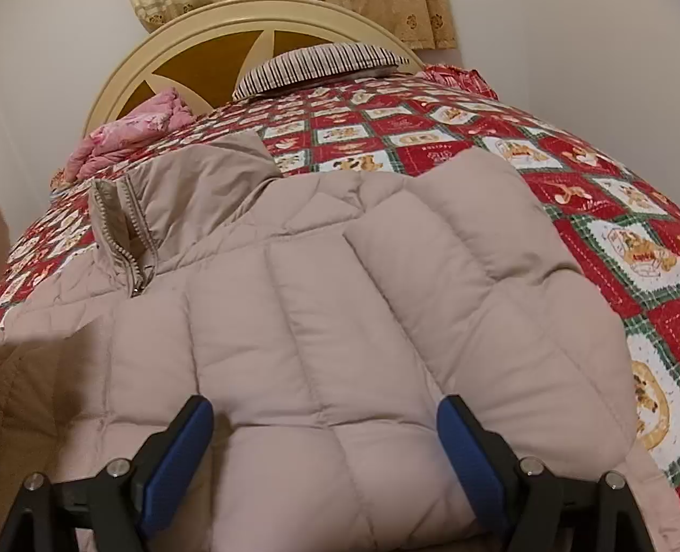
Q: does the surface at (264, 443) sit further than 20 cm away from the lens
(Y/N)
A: N
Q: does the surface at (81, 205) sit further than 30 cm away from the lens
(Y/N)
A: Y
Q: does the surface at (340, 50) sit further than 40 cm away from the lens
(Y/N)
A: Y
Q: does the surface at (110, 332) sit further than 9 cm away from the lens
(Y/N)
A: Y
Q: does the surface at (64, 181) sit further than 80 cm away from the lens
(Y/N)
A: Y
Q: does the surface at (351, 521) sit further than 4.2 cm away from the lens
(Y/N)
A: Y
